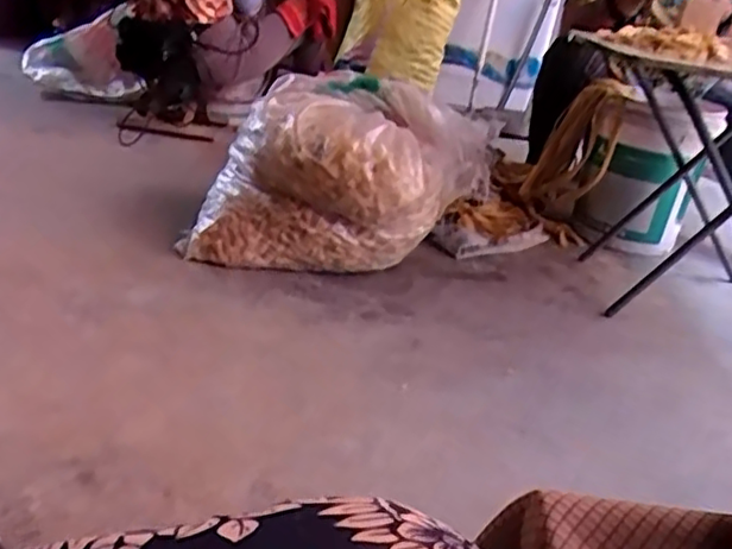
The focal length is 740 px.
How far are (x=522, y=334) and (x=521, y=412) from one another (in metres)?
0.297

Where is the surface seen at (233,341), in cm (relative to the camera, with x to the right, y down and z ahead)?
(-21.7, 11.0, 120.4)

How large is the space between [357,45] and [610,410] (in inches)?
72.77

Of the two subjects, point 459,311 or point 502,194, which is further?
point 502,194

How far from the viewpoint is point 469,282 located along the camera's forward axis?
5.029ft

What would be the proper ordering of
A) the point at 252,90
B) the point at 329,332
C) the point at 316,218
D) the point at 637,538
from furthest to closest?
the point at 252,90, the point at 316,218, the point at 329,332, the point at 637,538

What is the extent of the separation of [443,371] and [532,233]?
744 millimetres

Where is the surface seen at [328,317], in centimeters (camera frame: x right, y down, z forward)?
(-6.6, 7.7, 130.2)

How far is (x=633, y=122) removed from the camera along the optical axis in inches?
65.54

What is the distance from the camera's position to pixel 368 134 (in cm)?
142.3

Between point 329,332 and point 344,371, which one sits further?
point 329,332

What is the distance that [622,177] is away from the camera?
1.801 m

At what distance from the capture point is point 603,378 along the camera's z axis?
3.930 ft

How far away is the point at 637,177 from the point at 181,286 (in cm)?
104.7

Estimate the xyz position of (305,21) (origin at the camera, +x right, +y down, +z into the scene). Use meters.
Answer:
(-0.192, -0.808, 2.354)

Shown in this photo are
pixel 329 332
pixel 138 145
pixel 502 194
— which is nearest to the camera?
pixel 329 332

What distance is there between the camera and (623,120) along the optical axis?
5.636 feet

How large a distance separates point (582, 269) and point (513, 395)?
678 mm

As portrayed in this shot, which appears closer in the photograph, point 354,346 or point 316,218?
point 354,346

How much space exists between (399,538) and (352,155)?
3.649 ft

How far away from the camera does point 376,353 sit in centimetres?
118.5

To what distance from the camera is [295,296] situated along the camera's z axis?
1.334m

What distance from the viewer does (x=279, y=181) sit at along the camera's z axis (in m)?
1.415
